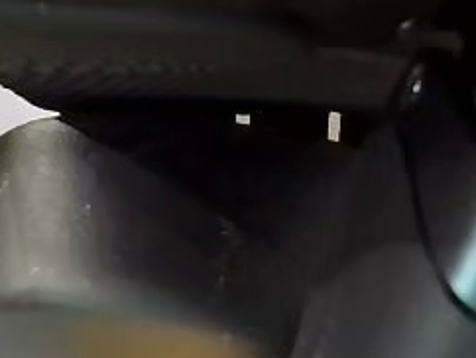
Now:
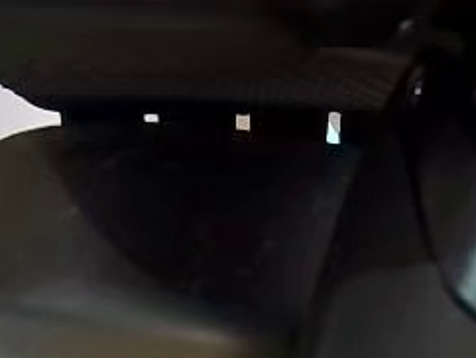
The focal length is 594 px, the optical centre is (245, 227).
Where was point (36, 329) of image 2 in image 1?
moved
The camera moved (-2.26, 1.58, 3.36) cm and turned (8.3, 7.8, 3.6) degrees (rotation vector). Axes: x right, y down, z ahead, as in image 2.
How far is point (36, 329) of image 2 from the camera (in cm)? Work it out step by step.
In image 1: it moved, so can't triangulate
Depth ~ 8.2 cm
